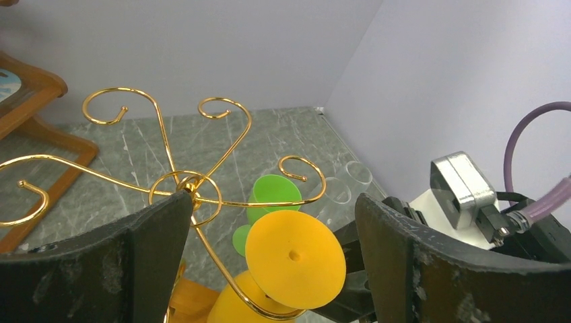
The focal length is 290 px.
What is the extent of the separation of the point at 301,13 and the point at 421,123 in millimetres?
415

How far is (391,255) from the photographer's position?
0.099 metres

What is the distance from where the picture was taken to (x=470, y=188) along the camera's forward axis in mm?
193

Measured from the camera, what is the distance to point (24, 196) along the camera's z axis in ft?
1.604

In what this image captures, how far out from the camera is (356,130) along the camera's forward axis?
3.091 feet

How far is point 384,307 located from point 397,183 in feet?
2.620

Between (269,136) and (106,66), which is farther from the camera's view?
(269,136)

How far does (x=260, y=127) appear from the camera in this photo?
83.8 cm

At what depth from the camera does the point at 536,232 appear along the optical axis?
0.215 m

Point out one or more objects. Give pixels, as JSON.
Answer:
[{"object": "green glass", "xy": [276, 192]}]

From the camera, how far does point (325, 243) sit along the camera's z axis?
0.218 m

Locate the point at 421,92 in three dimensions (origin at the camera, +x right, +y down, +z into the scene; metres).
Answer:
(0.355, -0.183, 0.748)

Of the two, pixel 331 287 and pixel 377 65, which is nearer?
pixel 331 287

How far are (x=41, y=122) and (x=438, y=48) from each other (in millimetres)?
867

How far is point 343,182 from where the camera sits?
0.528 meters

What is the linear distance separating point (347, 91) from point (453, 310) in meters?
0.940

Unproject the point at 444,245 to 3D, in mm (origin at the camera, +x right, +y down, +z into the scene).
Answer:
(44, 23, 80)

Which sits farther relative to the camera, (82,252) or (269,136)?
(269,136)
